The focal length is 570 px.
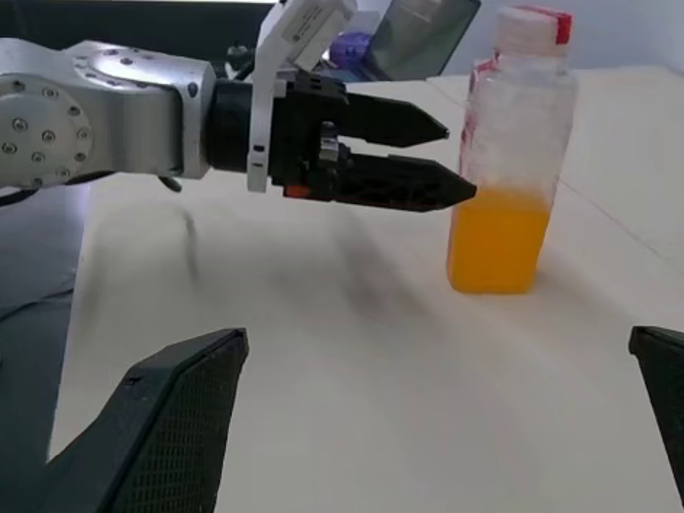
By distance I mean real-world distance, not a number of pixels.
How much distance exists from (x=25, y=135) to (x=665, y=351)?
0.28 meters

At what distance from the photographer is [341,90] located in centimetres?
31.5

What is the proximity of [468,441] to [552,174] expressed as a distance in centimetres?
15.7

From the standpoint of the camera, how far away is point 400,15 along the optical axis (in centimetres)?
117.9

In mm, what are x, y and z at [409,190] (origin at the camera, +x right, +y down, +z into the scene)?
(37, -36, 315)

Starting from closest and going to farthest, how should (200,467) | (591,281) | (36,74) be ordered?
(200,467) → (36,74) → (591,281)

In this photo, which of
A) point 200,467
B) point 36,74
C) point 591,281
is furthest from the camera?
point 591,281

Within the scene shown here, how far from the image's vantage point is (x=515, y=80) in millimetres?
296

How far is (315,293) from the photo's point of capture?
370 mm

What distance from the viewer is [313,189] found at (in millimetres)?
310

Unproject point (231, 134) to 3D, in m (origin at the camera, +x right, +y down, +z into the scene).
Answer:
(-0.057, -0.064, 0.309)

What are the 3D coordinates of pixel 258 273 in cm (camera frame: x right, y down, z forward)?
(-5.5, 1.1, 38.6)

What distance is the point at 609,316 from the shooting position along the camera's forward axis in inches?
13.90

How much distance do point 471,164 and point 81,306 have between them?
24.5 centimetres

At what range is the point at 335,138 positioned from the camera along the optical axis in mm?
303

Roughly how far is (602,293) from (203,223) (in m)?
0.29

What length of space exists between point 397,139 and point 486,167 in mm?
56

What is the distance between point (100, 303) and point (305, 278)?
12.6 cm

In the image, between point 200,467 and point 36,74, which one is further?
point 36,74

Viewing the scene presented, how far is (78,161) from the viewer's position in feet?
0.97

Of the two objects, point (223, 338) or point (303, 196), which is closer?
point (223, 338)

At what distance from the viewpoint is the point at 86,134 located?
291mm

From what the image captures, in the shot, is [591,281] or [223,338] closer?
[223,338]
